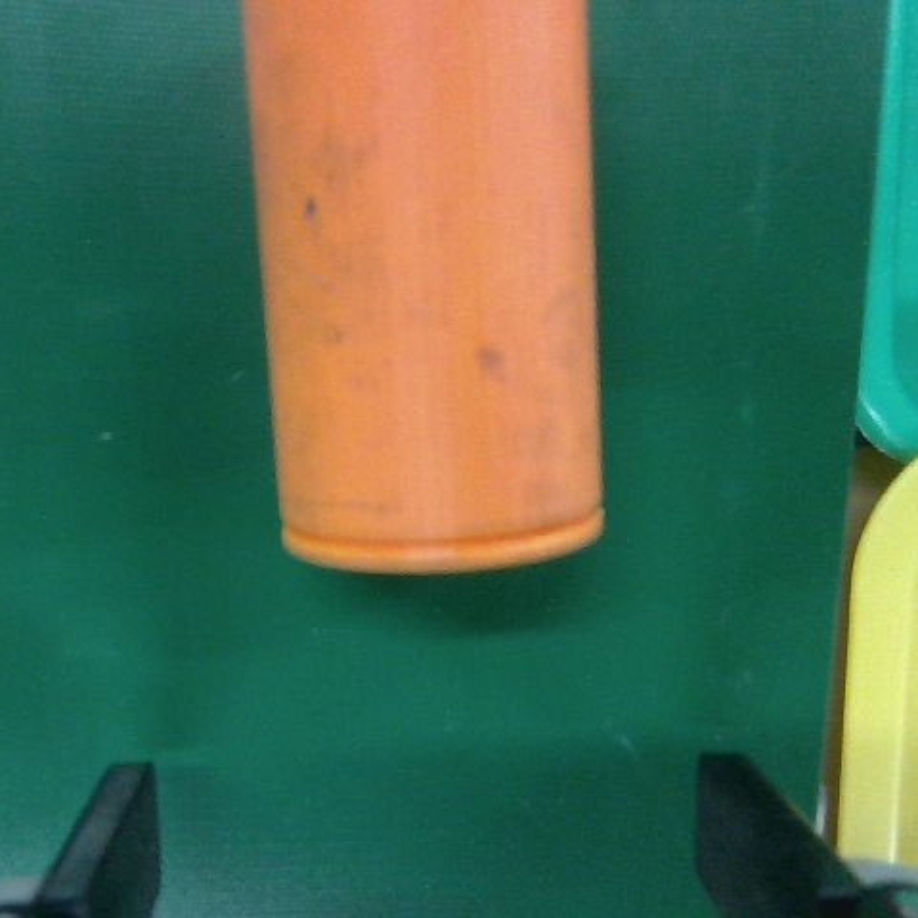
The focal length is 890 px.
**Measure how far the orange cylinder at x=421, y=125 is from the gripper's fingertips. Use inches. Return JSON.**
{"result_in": 4.4}

